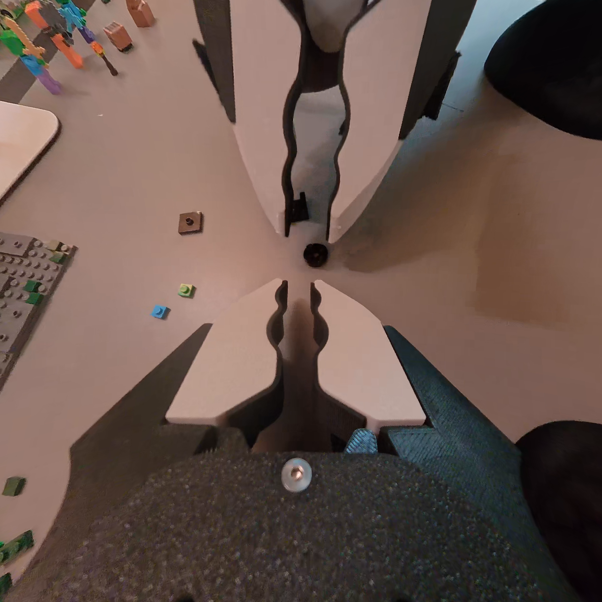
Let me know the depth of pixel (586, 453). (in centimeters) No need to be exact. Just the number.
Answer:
10
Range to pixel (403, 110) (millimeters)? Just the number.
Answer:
98
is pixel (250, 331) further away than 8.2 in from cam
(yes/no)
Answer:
no
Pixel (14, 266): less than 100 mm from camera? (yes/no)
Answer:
no
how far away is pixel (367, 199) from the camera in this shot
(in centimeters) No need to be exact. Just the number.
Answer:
12
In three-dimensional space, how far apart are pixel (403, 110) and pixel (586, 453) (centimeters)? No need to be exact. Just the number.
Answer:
16
